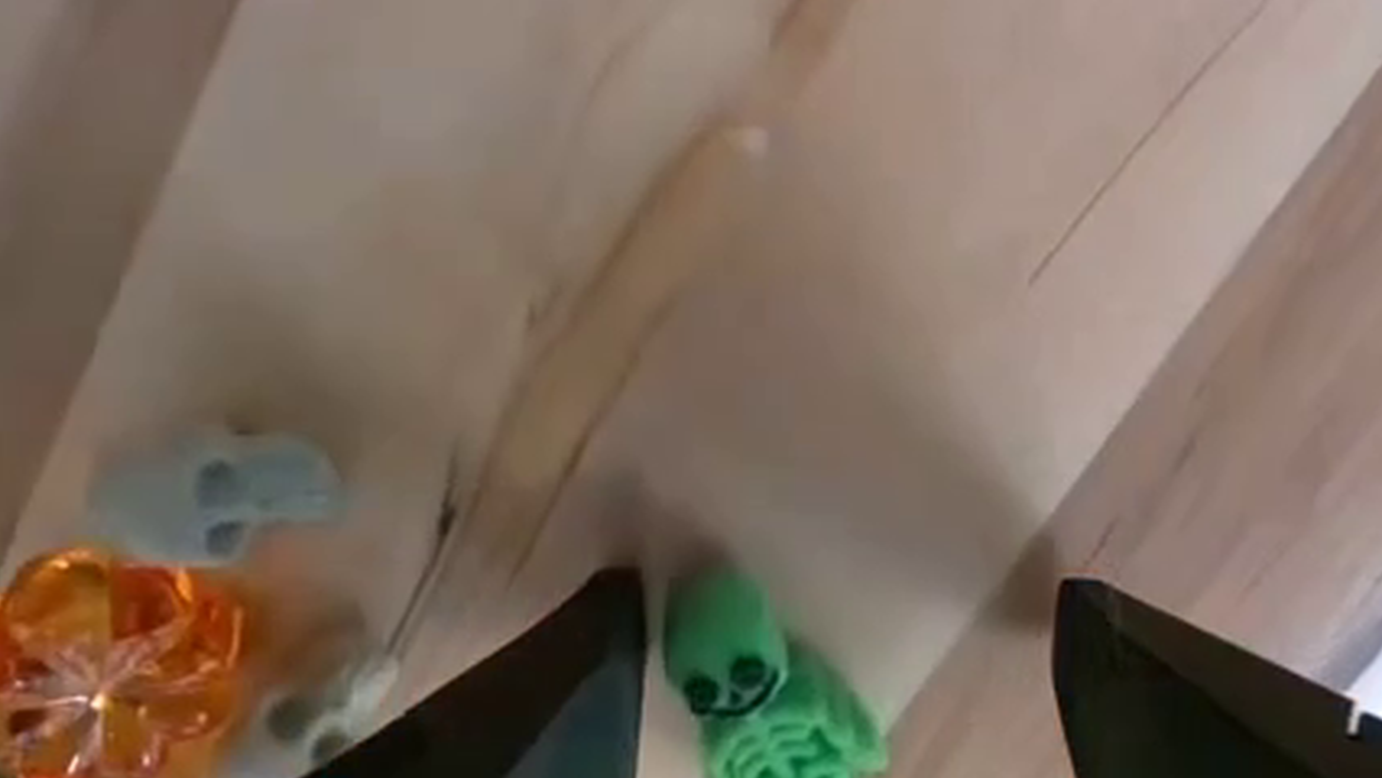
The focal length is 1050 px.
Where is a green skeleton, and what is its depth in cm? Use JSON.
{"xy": [789, 734], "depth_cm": 10.1}
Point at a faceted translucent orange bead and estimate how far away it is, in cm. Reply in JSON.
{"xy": [89, 656], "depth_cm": 9.2}
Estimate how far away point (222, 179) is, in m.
0.084
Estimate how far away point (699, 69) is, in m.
0.084
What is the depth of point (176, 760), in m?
0.098
